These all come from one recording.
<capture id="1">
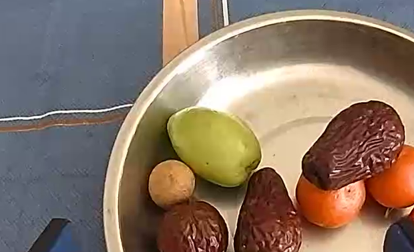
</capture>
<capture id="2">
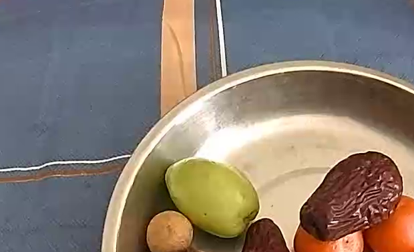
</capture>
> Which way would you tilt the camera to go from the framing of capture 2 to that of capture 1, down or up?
down
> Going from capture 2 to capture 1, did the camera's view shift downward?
yes
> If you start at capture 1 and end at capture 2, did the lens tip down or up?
up
